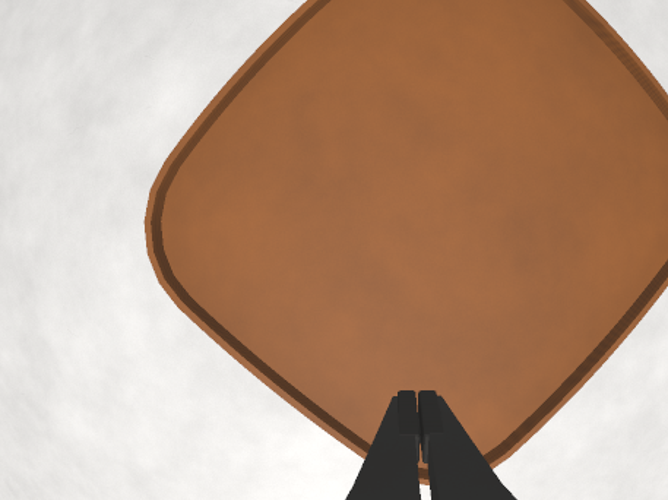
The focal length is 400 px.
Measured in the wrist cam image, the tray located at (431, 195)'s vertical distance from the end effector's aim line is 72 millimetres up.
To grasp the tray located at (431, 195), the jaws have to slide right.
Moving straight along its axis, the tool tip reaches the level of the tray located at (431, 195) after 72 millimetres.
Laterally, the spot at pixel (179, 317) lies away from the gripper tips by 128 millimetres to the left.
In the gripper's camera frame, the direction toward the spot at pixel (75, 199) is up.
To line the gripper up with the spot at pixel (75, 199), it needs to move 200 millimetres to the left.
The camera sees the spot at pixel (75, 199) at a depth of 184 millimetres.
